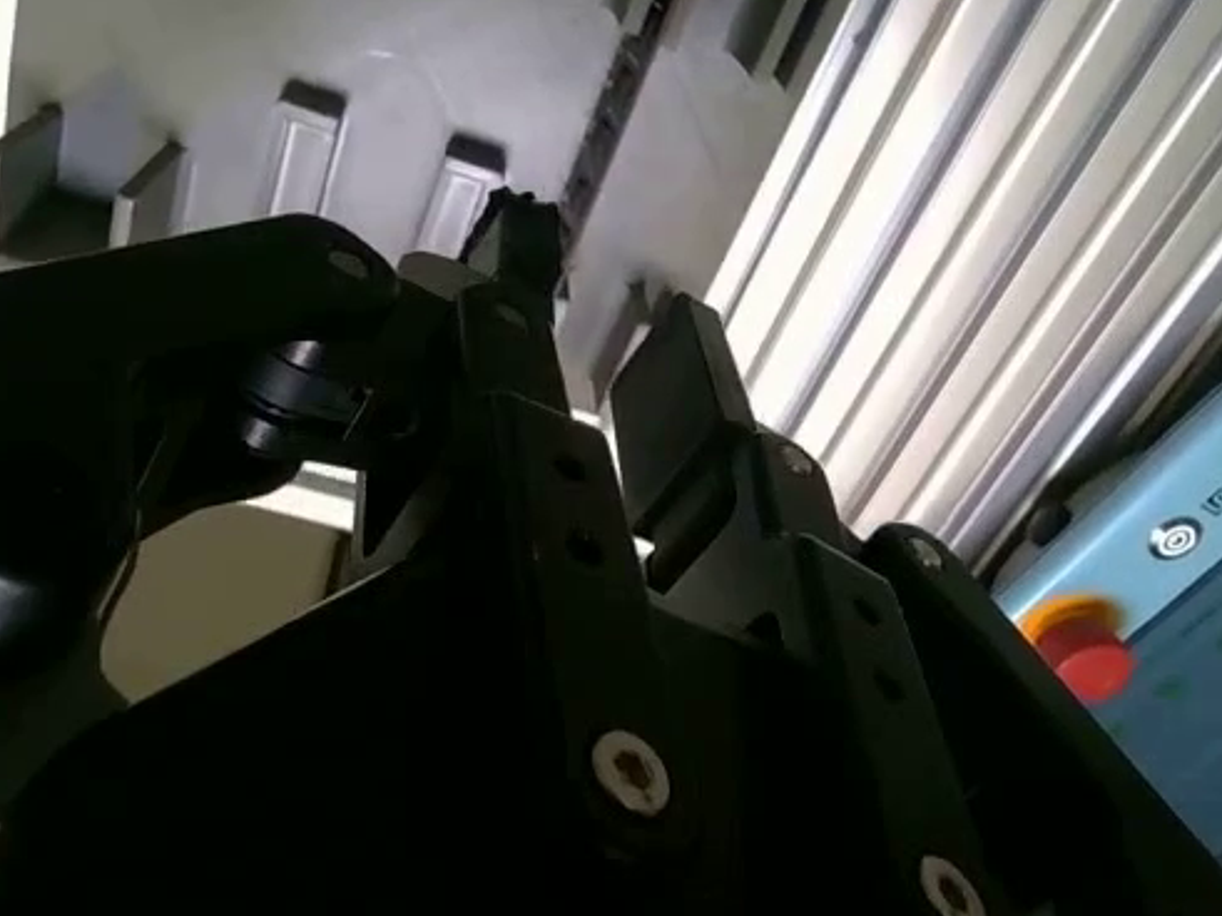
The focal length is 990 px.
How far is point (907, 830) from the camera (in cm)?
6.8
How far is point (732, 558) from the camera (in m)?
0.106
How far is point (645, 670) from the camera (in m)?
0.071
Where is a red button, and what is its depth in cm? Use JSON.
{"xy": [1093, 663], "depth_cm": 32.0}
